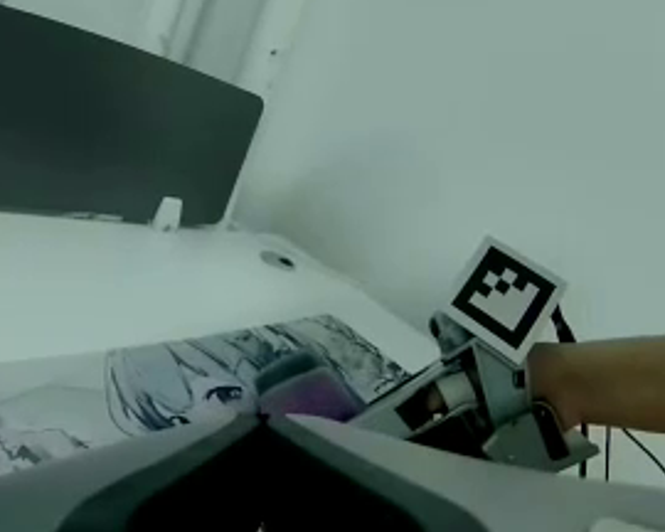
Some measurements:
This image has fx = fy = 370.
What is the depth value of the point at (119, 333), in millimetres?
It's about 297 mm away.
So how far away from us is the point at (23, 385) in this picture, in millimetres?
197 mm from the camera.
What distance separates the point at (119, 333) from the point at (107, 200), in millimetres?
Approximately 257 mm.
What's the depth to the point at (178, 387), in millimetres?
Estimated at 279 mm.
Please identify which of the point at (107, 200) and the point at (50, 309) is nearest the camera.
The closer one is the point at (50, 309).
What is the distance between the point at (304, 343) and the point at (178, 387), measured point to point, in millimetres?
Roughly 184 mm.
